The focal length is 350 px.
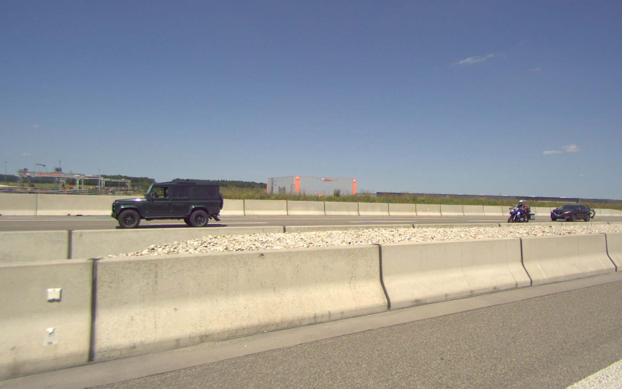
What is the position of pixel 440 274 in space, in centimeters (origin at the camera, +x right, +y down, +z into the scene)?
(207, 123, 553)

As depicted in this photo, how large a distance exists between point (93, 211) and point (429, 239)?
68.3ft

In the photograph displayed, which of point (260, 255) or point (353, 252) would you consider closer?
point (260, 255)

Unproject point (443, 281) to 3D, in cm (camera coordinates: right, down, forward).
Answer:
(209, 133, 547)

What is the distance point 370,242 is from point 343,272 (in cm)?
122

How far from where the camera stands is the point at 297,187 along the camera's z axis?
32644 millimetres

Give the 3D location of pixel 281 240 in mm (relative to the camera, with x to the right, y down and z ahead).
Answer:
(-476, 716, 5581)

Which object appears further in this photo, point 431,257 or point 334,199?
point 334,199

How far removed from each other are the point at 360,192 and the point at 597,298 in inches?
1197

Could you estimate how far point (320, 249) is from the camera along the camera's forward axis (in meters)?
4.47

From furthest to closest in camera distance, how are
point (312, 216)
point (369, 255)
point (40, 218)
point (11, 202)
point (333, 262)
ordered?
point (312, 216) → point (11, 202) → point (40, 218) → point (369, 255) → point (333, 262)

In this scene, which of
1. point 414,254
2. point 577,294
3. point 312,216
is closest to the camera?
point 414,254

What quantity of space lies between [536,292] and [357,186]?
30.5 m

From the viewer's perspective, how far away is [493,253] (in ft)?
20.7

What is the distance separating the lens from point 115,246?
17.5 ft

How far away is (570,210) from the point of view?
33.6m

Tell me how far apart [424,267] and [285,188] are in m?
27.4

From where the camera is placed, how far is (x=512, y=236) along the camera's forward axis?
6.67 meters

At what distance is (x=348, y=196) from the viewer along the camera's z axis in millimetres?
34464

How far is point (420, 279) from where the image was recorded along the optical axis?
5.32 metres

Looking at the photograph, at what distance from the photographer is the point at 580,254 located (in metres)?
7.87

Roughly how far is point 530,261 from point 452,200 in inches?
1472
